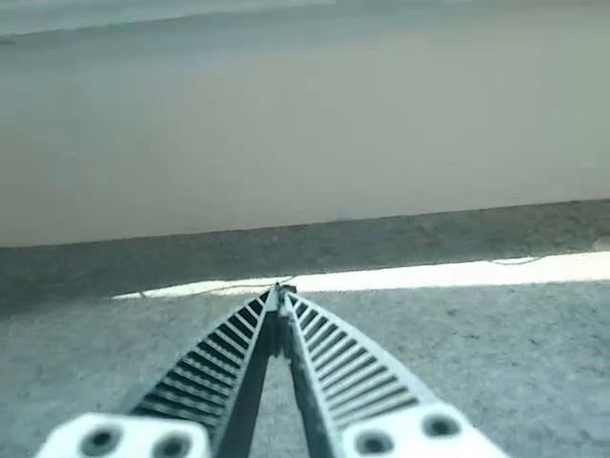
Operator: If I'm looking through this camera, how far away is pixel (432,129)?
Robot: I'd say 46.7 cm.
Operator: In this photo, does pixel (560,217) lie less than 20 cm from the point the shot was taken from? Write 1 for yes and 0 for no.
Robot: 0
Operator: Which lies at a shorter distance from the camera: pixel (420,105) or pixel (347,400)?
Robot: Pixel (347,400) sits closer.
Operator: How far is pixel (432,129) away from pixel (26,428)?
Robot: Best guess: 44.8 cm.
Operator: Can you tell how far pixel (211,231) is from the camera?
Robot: Its depth is about 52.7 cm.
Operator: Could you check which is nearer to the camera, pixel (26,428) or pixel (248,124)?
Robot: Pixel (26,428) is nearer.
